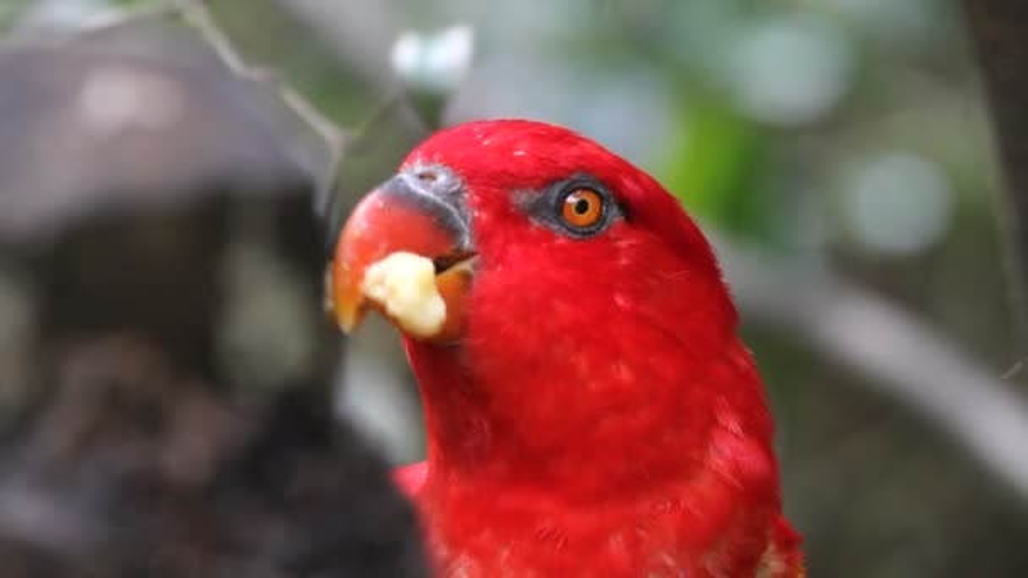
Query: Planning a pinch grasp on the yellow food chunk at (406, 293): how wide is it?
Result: 10mm
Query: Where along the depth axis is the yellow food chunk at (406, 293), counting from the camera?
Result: 361mm
